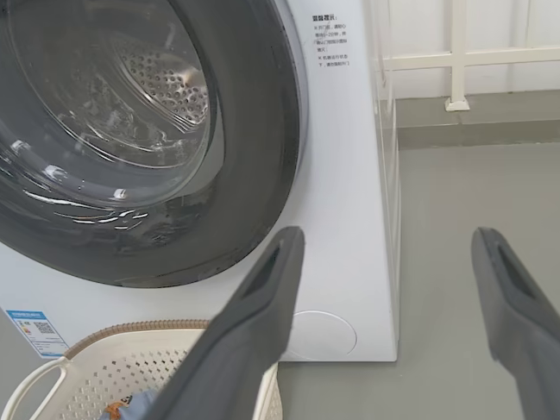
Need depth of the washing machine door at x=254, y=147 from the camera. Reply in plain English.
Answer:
Seen from the camera, the washing machine door at x=254, y=147 lies at a depth of 16.1 inches.
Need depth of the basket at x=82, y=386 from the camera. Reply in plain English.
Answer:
Seen from the camera, the basket at x=82, y=386 lies at a depth of 24.4 inches.
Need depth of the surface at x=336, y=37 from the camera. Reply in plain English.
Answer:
Seen from the camera, the surface at x=336, y=37 lies at a depth of 14.4 inches.
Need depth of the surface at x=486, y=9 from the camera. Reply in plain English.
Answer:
Seen from the camera, the surface at x=486, y=9 lies at a depth of 41.4 inches.
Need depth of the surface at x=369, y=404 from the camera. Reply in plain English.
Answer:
Seen from the camera, the surface at x=369, y=404 lies at a depth of 23.2 inches.
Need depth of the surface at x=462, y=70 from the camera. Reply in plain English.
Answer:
Seen from the camera, the surface at x=462, y=70 lies at a depth of 43.6 inches.
